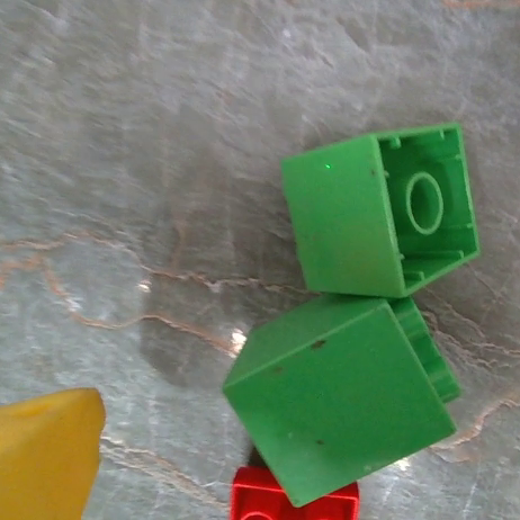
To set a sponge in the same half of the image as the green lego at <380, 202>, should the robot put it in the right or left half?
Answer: right
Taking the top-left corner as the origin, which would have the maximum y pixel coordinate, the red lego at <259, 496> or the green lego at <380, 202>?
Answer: the red lego
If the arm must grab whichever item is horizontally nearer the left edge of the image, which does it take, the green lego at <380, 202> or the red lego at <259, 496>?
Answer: the red lego
